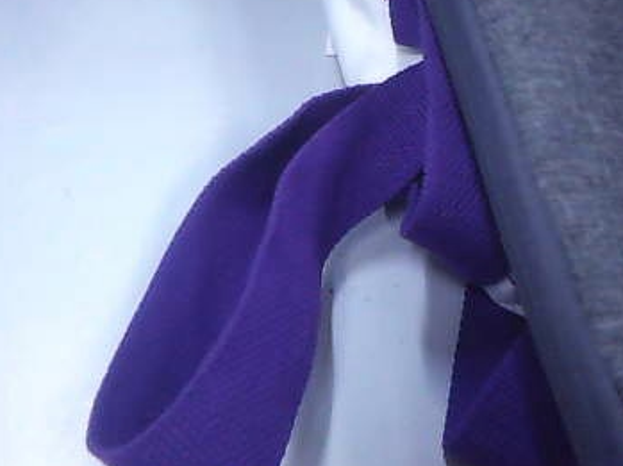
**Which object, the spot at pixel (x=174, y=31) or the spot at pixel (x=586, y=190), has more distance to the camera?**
the spot at pixel (x=174, y=31)

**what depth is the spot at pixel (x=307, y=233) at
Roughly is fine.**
~9 in

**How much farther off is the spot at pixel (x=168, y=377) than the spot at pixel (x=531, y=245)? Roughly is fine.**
~2 in

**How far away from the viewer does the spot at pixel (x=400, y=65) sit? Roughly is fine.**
~11 in

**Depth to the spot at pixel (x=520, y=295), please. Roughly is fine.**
~7 in

